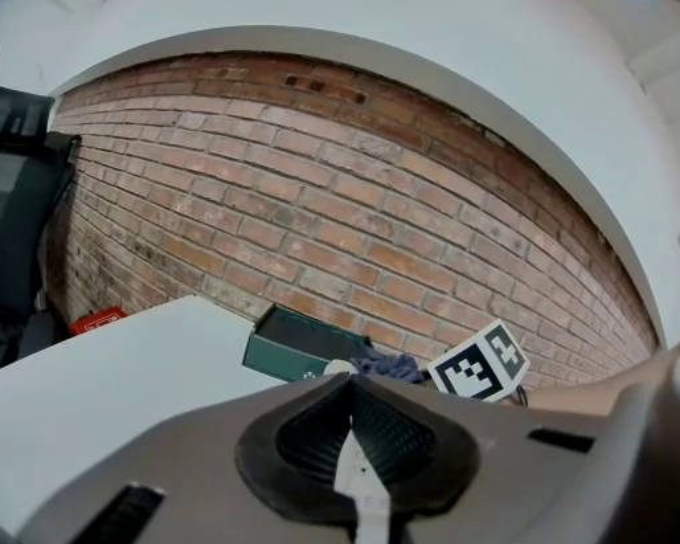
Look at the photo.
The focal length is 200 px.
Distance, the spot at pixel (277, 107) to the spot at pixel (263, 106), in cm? 3.9 cm
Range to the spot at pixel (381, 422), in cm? 7.7 cm
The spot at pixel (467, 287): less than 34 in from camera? yes
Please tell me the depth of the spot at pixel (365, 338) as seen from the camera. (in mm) 468 mm
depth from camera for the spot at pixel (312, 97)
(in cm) 41.5 cm
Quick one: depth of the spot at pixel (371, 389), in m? 0.088 m
